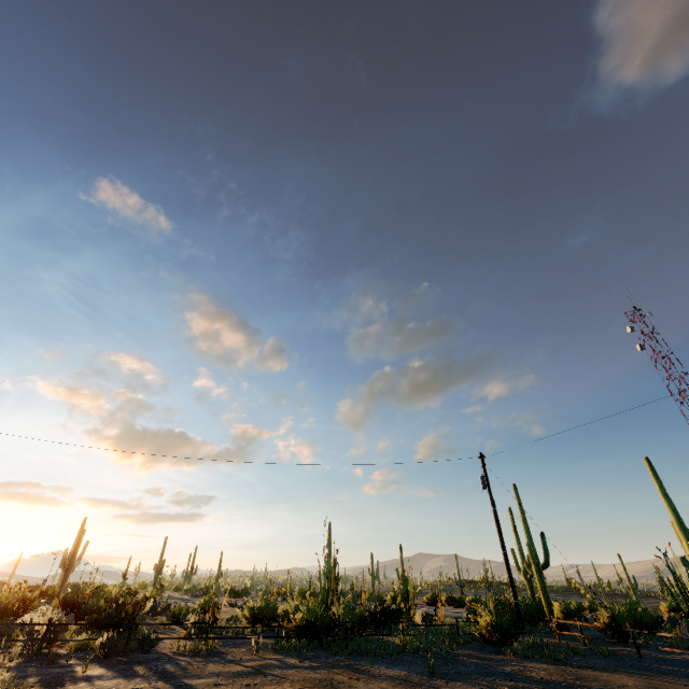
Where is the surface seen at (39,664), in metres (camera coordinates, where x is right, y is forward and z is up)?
(-9.09, 10.26, -9.54)

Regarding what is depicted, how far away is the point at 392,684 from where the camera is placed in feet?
29.1

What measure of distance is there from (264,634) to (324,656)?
6.83 m

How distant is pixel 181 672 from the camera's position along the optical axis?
9.61 metres

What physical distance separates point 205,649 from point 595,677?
12733mm

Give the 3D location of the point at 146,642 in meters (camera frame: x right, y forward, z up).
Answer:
(-7.02, 12.24, -10.58)

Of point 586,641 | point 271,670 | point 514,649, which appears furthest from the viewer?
point 586,641

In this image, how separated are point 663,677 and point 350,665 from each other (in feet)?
30.5

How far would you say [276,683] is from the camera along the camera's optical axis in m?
8.67

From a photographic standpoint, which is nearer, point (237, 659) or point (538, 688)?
point (538, 688)

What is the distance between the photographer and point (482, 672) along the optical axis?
10.4 metres

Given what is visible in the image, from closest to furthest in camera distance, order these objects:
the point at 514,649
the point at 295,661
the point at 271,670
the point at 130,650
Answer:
the point at 271,670, the point at 295,661, the point at 130,650, the point at 514,649

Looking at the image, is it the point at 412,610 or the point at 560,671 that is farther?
the point at 412,610

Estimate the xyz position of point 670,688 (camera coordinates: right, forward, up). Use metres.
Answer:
(8.69, 9.19, -9.17)

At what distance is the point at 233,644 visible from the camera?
1445 cm

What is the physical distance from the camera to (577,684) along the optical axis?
914 cm

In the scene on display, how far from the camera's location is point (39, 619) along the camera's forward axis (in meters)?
22.1

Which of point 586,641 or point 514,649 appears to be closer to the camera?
point 514,649

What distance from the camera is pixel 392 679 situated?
920 cm

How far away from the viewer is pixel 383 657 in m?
12.0

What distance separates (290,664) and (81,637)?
825 centimetres

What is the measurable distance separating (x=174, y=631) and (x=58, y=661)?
8624mm

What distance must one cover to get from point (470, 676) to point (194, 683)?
7.43m
